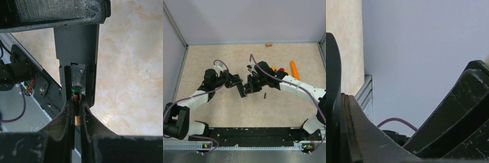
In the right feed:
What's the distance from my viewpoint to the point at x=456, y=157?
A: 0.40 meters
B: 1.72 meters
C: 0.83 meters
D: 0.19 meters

D

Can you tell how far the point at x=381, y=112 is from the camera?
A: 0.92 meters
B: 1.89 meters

A

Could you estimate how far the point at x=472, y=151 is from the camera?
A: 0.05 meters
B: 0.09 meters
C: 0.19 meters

C

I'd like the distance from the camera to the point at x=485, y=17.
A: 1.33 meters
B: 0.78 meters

B

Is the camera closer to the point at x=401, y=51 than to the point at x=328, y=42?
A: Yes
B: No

B

